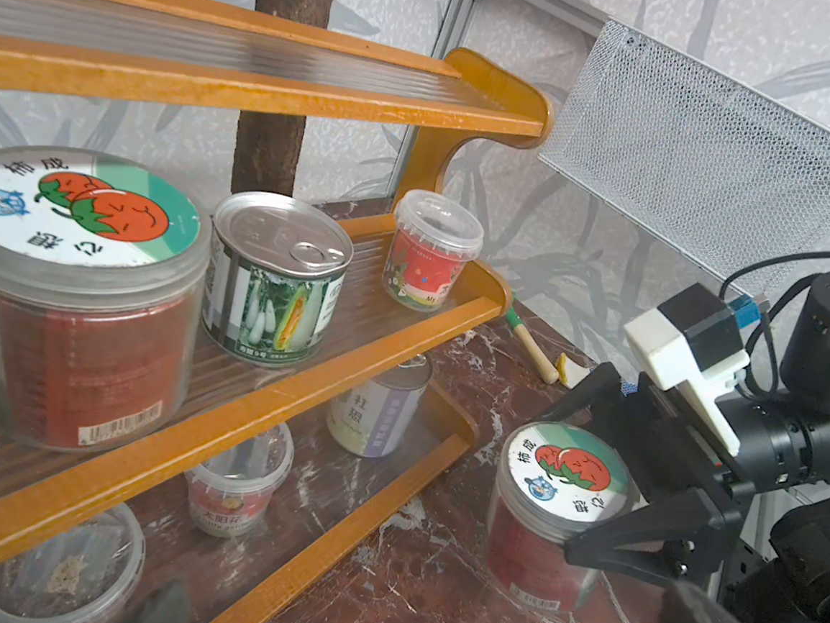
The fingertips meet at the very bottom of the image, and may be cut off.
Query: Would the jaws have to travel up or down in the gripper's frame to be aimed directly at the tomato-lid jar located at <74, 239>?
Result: To aim directly at the tomato-lid jar located at <74, 239>, the end effector must shift, in its own frame, up.
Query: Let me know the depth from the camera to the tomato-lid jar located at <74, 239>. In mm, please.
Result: The tomato-lid jar located at <74, 239> sits about 162mm away.
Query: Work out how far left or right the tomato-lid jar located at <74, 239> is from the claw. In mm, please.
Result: Just about 116mm left.
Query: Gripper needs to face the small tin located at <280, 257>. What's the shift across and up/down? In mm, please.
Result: The move is 71mm left and 10mm up.
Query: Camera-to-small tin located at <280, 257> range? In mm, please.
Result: 249mm from the camera.
